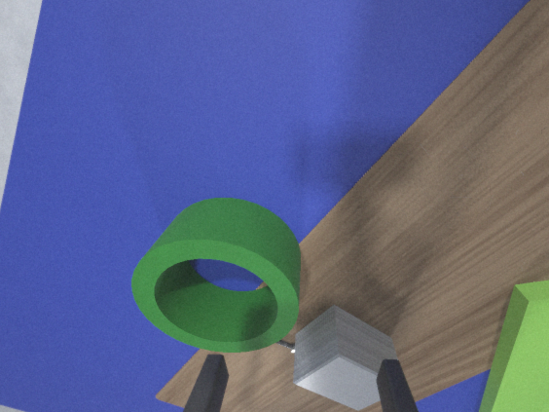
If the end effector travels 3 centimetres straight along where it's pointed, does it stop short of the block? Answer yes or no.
Yes

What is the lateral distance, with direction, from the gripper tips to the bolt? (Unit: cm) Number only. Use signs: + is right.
-1.6

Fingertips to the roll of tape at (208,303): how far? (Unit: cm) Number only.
11.8

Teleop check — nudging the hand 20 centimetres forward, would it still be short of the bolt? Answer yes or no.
No

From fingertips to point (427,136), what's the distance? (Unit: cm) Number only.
13.9

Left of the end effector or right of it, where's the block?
right

